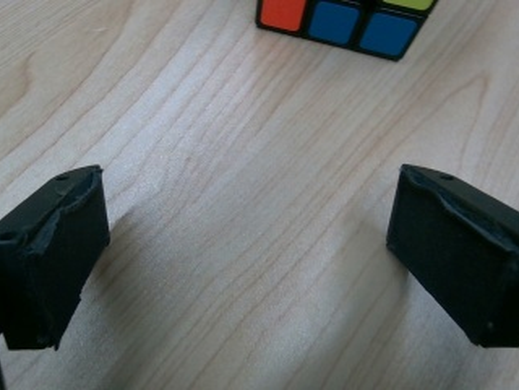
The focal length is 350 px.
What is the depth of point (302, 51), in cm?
13.0
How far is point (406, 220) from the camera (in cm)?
8.6
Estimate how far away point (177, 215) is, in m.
0.104
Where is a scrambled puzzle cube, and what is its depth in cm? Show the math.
Position in the image: (368, 26)
Endpoints: (271, 30), (417, 30)
Size in the image = 417 - 271 = 146 px
Real size ≈ 4.9 cm
Depth = focal length * real size / size in the image = 350 * 4.9 / 146 = 11.7 cm
